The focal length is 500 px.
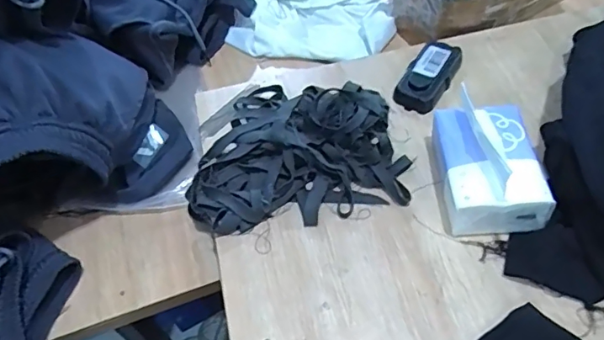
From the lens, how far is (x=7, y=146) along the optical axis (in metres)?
0.437

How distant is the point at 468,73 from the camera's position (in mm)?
614

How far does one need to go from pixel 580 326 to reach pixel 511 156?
0.513ft

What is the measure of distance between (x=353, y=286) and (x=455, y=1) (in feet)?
1.268

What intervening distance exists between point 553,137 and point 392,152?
0.507 feet

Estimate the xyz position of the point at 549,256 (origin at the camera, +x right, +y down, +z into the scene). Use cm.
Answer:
(23.1, 8.0, 47.0)

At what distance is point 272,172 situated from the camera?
515 millimetres

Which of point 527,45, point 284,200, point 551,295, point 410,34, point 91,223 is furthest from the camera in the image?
point 410,34

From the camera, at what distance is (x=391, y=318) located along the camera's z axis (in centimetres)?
44.8

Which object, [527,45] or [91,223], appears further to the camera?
[527,45]

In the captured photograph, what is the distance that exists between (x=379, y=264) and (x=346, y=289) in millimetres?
41

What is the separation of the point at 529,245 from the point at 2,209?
51.3 cm

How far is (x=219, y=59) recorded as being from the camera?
0.731 metres

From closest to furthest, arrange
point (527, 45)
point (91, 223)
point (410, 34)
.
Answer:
point (91, 223) → point (527, 45) → point (410, 34)

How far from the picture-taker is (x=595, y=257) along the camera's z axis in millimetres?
455

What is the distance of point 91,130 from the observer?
0.486 meters

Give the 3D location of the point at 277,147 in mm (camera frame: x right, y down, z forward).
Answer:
(-26, -23, 519)

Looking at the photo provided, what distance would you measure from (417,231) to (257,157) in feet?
0.580

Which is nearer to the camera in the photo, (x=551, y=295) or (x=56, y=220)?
(x=551, y=295)

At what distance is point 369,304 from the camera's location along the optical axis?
1.503 feet

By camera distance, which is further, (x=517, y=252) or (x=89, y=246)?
(x=89, y=246)

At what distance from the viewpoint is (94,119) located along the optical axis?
0.486m

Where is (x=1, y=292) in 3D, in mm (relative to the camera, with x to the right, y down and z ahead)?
(-281, 114, 471)
